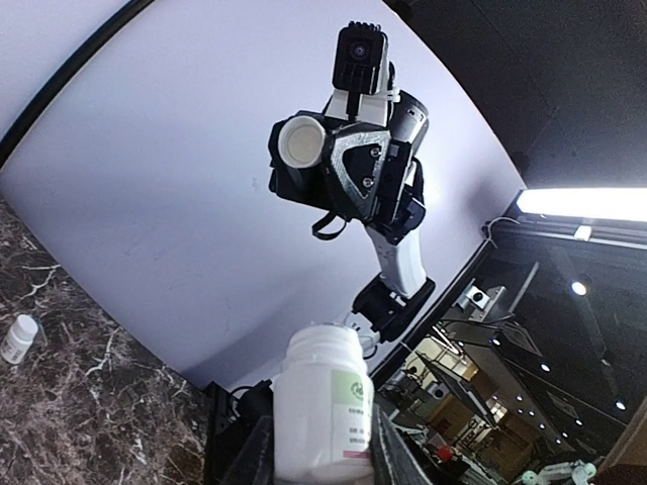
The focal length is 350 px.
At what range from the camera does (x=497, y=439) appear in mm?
3500

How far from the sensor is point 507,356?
408.2 cm

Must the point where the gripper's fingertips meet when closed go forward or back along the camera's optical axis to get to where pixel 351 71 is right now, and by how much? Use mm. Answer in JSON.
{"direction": "forward", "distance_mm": 137}

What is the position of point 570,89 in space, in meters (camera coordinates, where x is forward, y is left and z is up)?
(2.070, -2.057, 1.243)

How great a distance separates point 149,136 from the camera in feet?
2.10

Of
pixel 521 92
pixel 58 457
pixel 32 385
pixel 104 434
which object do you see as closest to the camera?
pixel 58 457

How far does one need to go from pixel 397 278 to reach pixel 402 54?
55.8cm

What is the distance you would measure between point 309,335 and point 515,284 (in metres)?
0.77

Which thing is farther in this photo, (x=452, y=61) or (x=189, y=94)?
(x=452, y=61)

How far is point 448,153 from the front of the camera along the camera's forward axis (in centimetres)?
77.7

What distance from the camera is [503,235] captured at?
2.485ft

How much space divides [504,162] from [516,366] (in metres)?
4.49

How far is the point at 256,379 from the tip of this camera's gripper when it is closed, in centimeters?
71.7

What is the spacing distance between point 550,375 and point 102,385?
533.6cm

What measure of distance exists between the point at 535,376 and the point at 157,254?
541.8cm

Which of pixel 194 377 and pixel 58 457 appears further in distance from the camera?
pixel 194 377

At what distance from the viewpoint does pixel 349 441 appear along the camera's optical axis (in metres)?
0.07

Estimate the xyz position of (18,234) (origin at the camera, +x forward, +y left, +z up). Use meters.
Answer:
(0.486, 0.556, 0.017)

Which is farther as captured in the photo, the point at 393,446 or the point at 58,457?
the point at 58,457

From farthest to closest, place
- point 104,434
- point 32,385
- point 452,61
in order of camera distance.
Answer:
point 452,61 → point 104,434 → point 32,385

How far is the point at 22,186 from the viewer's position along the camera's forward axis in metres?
0.58

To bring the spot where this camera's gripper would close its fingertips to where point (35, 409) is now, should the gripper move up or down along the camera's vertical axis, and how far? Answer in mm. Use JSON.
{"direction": "down", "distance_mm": 132}

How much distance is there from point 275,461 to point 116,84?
2.591ft

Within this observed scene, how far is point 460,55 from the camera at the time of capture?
228.6 cm

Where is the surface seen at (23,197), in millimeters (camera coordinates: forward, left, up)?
(581, 651, 104)

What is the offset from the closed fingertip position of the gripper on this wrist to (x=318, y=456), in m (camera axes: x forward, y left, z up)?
(-0.025, 0.002, 0.007)

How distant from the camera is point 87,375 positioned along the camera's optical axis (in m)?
0.40
